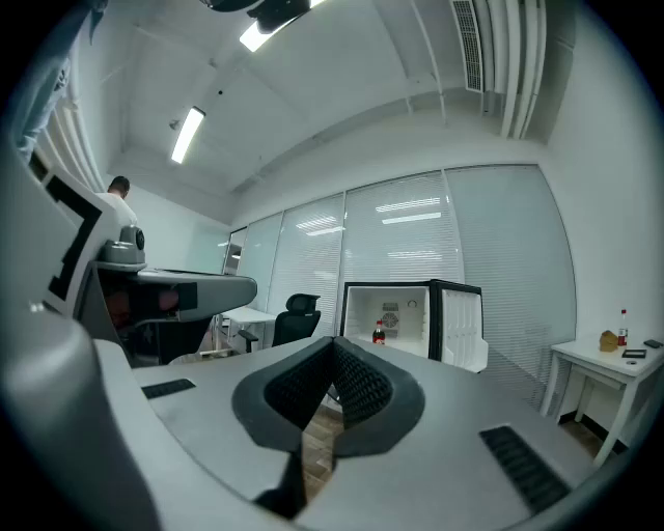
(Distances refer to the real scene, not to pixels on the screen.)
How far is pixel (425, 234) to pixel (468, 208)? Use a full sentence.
distance from pixel (425, 234) to pixel (468, 208) is roughly 0.45 m
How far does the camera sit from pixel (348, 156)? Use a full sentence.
In this image, the depth of pixel (348, 156) is roughly 1.89 m.
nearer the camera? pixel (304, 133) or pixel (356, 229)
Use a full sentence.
In this photo, of pixel (304, 133) and pixel (356, 229), the one closer to the camera is pixel (356, 229).
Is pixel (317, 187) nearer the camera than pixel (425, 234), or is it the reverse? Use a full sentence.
When pixel (317, 187) and pixel (425, 234) are compared by distance to the camera, the closer is pixel (425, 234).
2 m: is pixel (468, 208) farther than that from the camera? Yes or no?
no
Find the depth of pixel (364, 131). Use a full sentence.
In this image, the depth of pixel (364, 131) is roughly 1.85 m.
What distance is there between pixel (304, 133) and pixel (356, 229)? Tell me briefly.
Straight-line distance, pixel (304, 133) to pixel (356, 229): 1.77 m.
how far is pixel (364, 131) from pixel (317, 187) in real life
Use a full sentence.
A straight line from pixel (317, 187) to pixel (364, 131) would be 1.09 m long.
